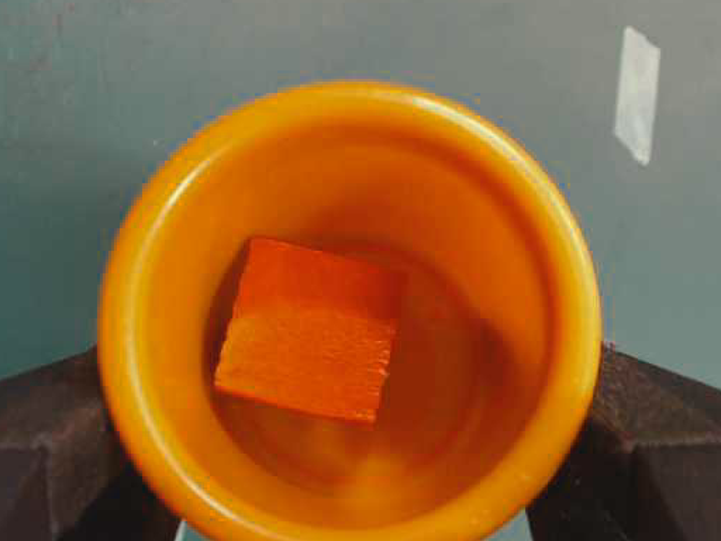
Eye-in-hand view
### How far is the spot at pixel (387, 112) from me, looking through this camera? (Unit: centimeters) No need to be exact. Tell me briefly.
It's roughly 11 cm from the lens.

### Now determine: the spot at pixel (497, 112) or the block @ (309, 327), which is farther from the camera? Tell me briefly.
The spot at pixel (497, 112) is more distant.

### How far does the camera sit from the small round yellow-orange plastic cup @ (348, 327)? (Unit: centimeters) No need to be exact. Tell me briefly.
The camera is 12 cm from the small round yellow-orange plastic cup @ (348, 327).

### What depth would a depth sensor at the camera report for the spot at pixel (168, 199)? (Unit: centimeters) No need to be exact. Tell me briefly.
About 10 cm from the camera.

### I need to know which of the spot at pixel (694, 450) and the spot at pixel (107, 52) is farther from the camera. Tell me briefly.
the spot at pixel (107, 52)

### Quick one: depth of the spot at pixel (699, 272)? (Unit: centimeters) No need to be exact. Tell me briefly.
The depth is 24 cm.

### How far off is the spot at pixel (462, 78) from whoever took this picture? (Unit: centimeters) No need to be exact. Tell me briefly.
I'd say 24 cm.

